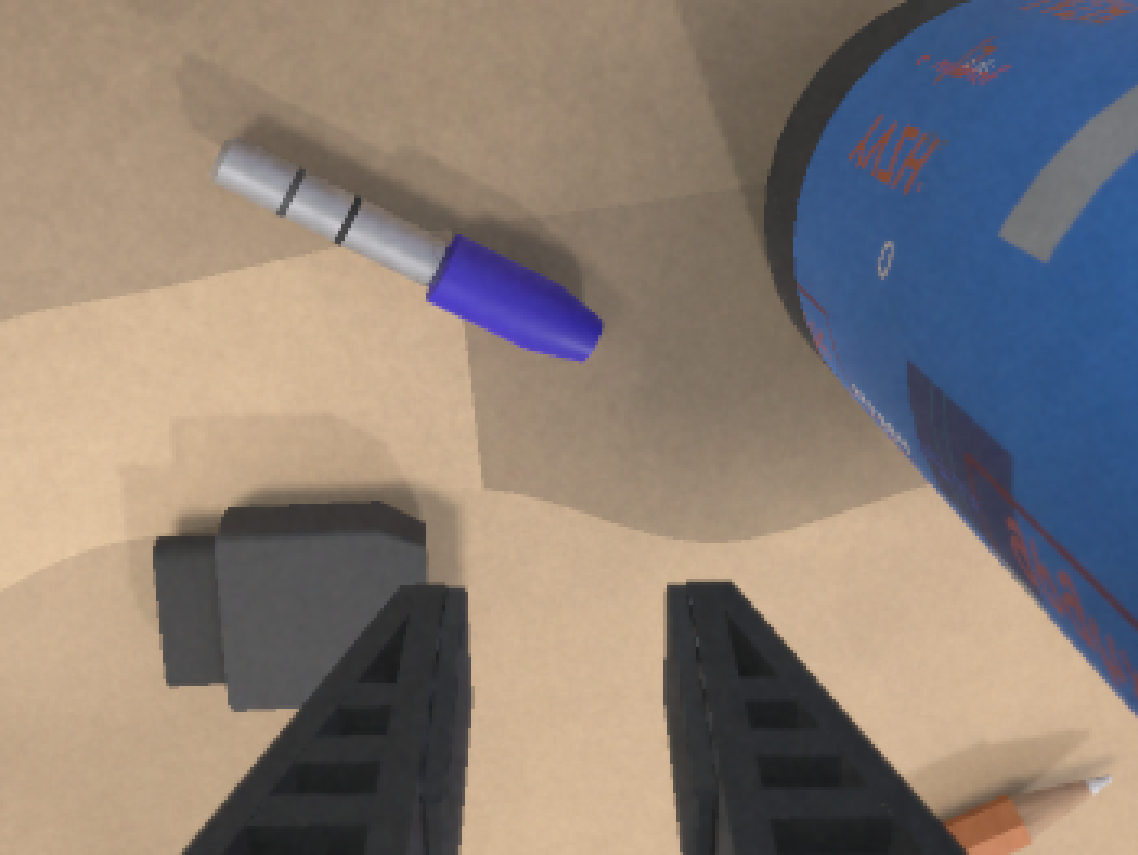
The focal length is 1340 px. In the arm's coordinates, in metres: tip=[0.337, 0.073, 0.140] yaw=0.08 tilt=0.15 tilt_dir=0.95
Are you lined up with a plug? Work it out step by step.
Plug: at (417, 255)
Spot straight below the gripper: (529, 456)
Gap right in the picture: about -0.014 m
Gap up in the picture: about 0.031 m
Picture right, in the arm's axes = (cos(yaw), sin(yaw)) = (cos(0.08), sin(0.08)) = (0.997, 0.080)
Picture up, in the arm's axes = (-sin(yaw), cos(yaw)) = (-0.080, 0.997)
Move = gap right * picture right + gap up * picture up = -0.014 * (0.997, 0.080) + 0.031 * (-0.080, 0.997) = (-0.016, 0.030) m
Target = tip + move = (0.337, 0.073) + (-0.016, 0.030) = (0.321, 0.103) m
Length of the move = sqrt((-0.016)^2 + 0.030^2) = 0.034 m
Lined up (within 0.02 m)? 0.034 >= 0.02, so no
